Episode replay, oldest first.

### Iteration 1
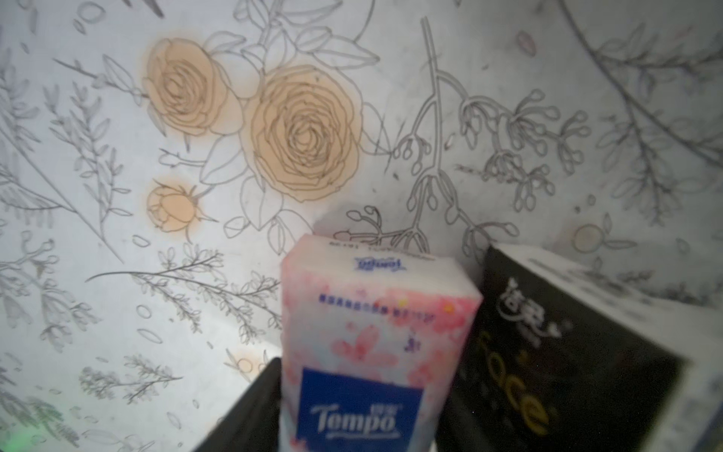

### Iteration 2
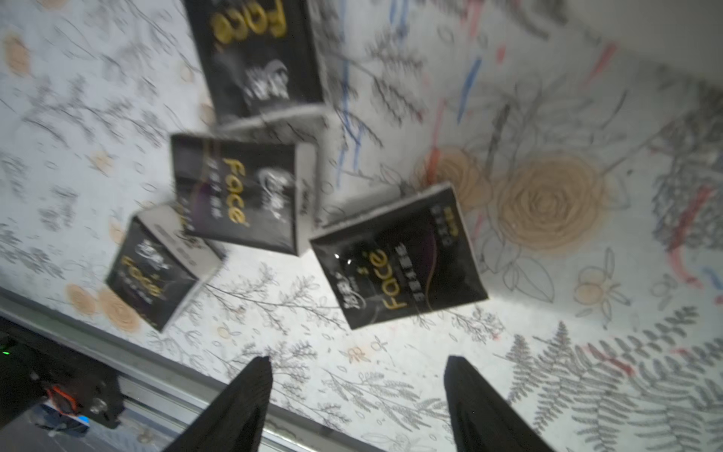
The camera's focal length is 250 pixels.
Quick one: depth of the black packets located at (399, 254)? Around 10.1 centimeters
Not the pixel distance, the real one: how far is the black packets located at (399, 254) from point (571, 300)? Around 8.3 centimeters
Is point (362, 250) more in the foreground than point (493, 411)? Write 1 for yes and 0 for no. 0
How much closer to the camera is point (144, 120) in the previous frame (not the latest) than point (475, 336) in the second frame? 4.4 centimeters
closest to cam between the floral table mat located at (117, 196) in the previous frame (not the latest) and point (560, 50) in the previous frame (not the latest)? Point (560, 50) in the previous frame (not the latest)
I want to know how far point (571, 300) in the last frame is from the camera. Around 11.3 centimeters
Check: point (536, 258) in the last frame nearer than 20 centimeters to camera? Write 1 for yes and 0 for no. 1
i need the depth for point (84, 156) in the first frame Around 9.2 centimeters
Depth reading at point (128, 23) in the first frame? Around 7.9 centimeters
